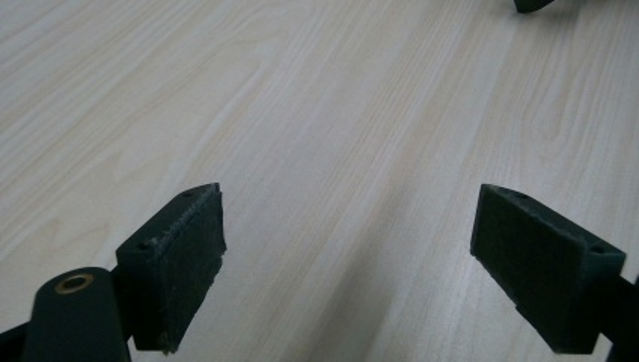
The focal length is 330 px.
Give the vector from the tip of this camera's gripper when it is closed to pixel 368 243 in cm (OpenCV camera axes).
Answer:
(1.2, 2.0, 3.3)

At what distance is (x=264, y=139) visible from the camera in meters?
0.167

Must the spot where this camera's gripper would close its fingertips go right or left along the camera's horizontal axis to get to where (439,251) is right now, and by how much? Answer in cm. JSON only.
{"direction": "right", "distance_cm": 4.4}

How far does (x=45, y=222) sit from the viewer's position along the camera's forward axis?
146 millimetres

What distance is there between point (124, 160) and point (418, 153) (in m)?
0.146

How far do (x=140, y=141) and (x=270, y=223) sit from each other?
0.264 ft

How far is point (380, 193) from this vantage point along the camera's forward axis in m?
0.156

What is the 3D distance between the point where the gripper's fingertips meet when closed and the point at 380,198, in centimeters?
4.6

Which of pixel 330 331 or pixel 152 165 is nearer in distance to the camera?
pixel 330 331

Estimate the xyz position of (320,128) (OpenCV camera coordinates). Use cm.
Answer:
(0.0, -2.7, 17.1)

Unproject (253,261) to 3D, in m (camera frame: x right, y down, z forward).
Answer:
(-0.028, 0.035, 0.141)

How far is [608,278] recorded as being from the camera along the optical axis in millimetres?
62

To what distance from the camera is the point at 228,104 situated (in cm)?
17.6

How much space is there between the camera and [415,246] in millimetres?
146

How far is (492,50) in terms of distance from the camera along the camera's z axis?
19.9 cm

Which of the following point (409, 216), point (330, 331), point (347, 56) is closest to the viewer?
point (330, 331)

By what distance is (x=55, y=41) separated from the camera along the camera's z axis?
192mm

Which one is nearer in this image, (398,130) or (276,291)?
(276,291)

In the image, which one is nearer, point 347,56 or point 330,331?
point 330,331

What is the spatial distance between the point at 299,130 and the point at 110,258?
0.340 feet

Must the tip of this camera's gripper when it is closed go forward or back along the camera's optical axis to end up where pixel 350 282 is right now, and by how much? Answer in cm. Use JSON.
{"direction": "forward", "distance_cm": 2.5}

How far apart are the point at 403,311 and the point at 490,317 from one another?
3.6cm

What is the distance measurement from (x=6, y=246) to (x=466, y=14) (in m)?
0.278

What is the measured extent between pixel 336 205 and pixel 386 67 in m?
0.092

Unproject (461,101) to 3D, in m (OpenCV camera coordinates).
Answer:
(0.079, -0.044, 0.181)

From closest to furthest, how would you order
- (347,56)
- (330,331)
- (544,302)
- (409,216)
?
(544,302) < (330,331) < (409,216) < (347,56)

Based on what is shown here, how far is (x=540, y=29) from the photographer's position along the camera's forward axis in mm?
208
